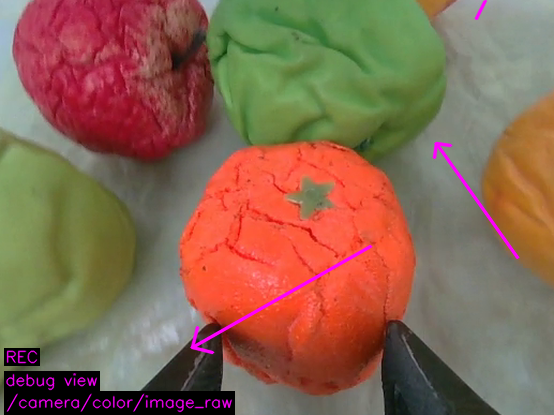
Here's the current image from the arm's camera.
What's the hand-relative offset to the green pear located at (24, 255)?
left: 6.7 cm, then up: 1.6 cm, then forward: 1.1 cm

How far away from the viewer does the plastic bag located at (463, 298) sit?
about 12.8 cm

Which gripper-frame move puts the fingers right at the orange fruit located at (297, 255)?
left: 0.2 cm, then up: 2.1 cm, then forward: 0.5 cm

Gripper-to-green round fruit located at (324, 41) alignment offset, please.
right: 0.5 cm, then up: 6.0 cm

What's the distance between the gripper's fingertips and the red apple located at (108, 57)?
about 9.8 cm

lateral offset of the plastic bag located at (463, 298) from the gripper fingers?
right: 4.9 cm

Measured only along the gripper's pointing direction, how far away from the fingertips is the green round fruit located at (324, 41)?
about 4.7 cm

